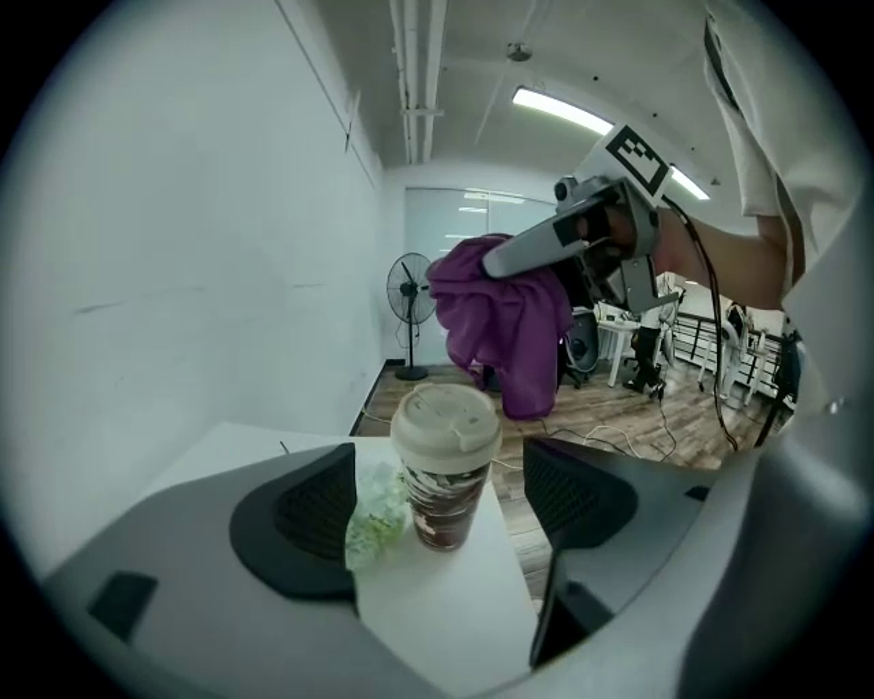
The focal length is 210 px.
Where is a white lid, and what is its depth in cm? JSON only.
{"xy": [447, 426], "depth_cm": 13.6}
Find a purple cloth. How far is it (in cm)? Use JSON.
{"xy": [533, 305], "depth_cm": 14.8}
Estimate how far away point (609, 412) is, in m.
1.65
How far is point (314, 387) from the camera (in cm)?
89.9
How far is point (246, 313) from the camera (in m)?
0.47
